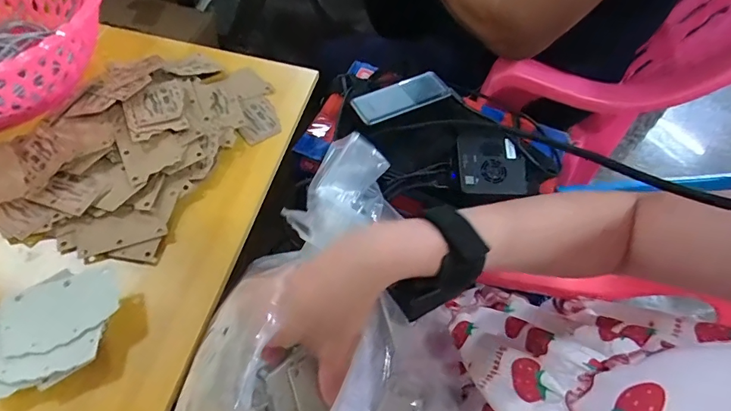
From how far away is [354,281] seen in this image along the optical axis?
298mm

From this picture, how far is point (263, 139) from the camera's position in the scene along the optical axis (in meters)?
0.499

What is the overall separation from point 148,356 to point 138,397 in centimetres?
3.2

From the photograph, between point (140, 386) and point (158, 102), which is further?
point (158, 102)

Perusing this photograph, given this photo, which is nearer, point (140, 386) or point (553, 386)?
point (553, 386)

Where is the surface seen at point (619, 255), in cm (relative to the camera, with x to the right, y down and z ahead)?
(19.2, 3.8, 33.5)

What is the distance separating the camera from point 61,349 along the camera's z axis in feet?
1.079

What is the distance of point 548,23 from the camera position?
1.982ft

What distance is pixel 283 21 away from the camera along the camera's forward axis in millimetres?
1623

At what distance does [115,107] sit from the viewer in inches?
18.36

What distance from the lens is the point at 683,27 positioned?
813 millimetres

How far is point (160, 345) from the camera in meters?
0.362

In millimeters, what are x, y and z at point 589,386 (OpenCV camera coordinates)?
(134, 109, 264)

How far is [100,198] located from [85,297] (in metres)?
0.111

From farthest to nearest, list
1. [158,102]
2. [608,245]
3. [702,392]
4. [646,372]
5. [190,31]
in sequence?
1. [190,31]
2. [158,102]
3. [608,245]
4. [646,372]
5. [702,392]

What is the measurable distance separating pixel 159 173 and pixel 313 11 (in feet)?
4.080

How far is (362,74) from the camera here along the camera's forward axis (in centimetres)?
67.2

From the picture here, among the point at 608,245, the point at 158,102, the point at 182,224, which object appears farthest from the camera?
the point at 158,102

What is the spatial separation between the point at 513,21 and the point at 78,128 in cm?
56.3

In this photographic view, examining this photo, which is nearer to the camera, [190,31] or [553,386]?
[553,386]

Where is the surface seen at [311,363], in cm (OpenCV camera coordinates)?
(-4.1, 12.1, 32.9)

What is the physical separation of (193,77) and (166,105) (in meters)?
0.063

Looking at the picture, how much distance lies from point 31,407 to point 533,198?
0.422 metres
